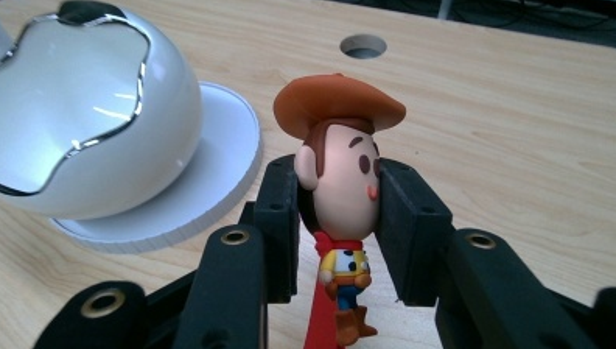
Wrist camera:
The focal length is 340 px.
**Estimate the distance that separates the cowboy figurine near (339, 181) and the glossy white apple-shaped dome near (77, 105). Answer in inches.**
Somewhere around 9.0 inches.

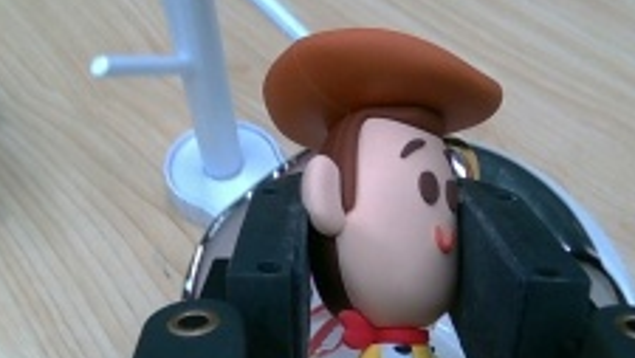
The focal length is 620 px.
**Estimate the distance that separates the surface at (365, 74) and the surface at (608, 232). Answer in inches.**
Somewhere around 9.2 inches.

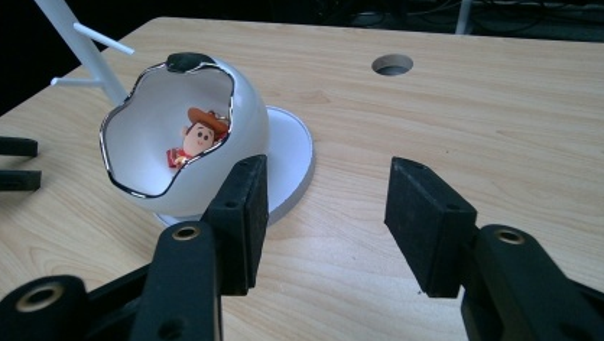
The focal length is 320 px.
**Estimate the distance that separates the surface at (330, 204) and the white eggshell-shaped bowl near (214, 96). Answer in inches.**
Somewhere around 5.7 inches.

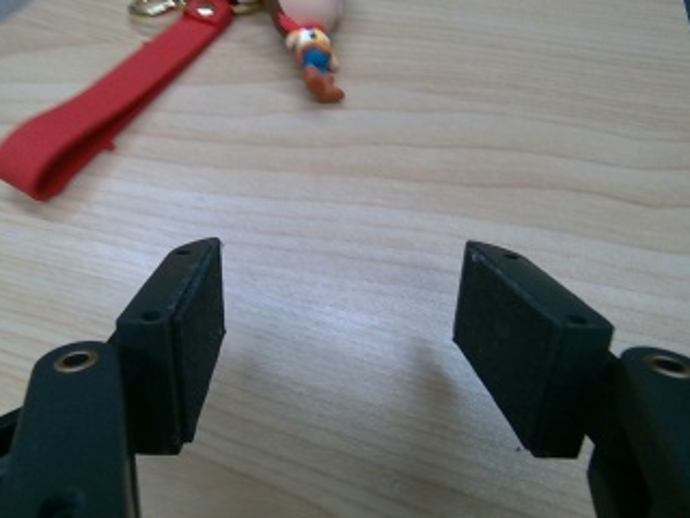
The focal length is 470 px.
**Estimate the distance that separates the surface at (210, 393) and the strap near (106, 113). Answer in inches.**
Somewhere around 3.7 inches.

